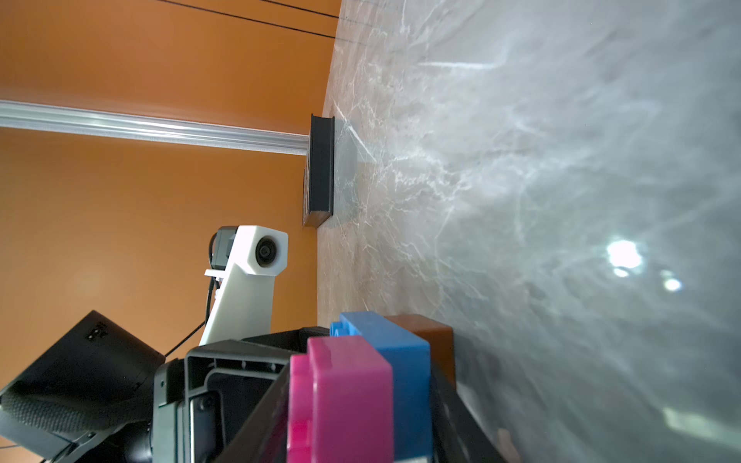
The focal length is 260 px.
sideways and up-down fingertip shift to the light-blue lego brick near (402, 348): right: 0.01 metres; up: 0.02 metres
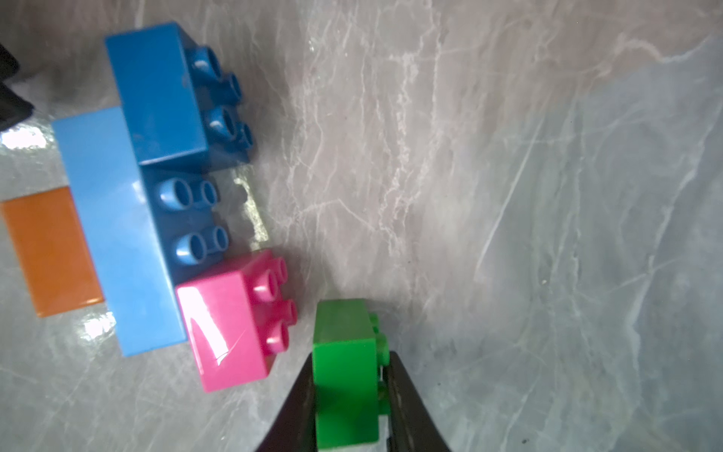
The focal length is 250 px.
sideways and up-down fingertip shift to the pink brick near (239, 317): left: 0.03 metres; up: 0.03 metres
